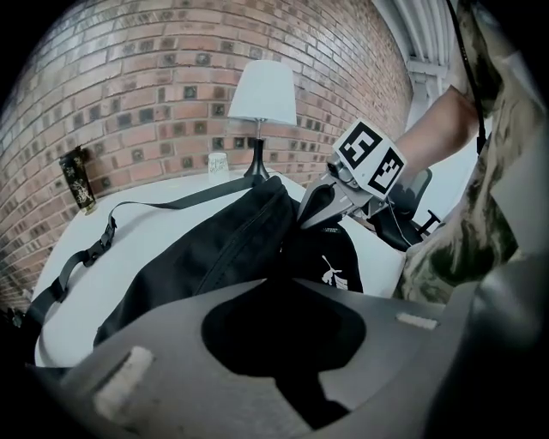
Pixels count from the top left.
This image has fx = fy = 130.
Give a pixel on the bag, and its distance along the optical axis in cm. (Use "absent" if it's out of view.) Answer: [214, 249], 11.5 cm
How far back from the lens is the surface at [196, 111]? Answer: 31.6 cm
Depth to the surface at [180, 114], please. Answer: 29.4 cm
